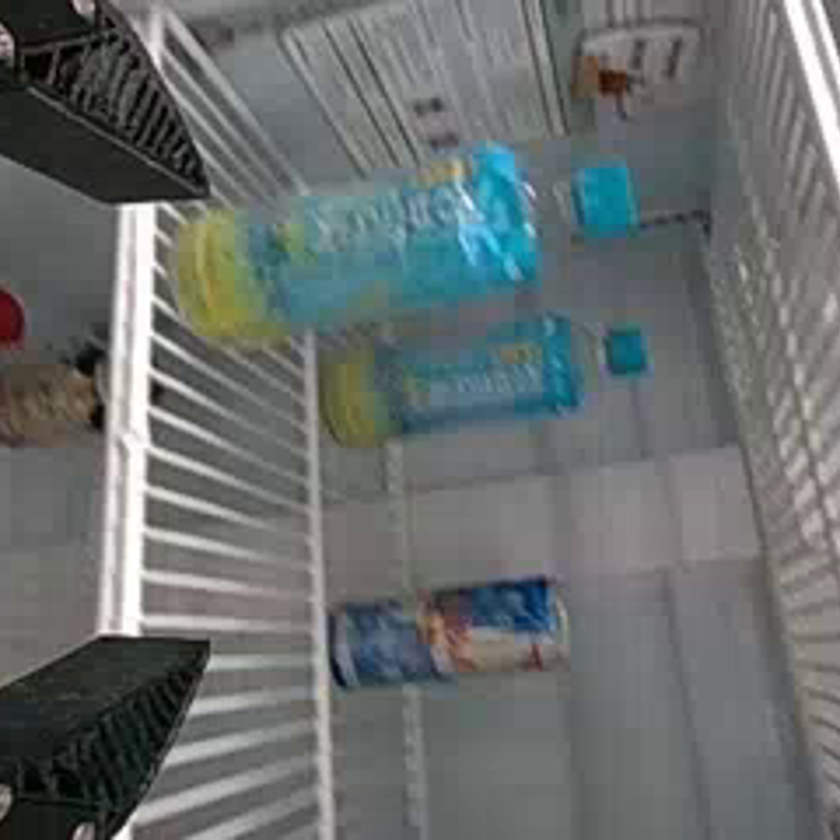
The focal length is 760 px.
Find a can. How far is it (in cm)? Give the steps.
Pixel: (491, 628)
Opposite edges: (329, 647), (565, 621)
Size in the image = √((565 − 329)² + (647 − 621)²) = 237 px
Real size ≈ 13.4 cm
Distance = focal length × real size ÷ size in the image = 760 × 13.4 ÷ 237 = 43.0 cm
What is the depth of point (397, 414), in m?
0.481
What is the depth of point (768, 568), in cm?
54.5
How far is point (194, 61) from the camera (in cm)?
39.7
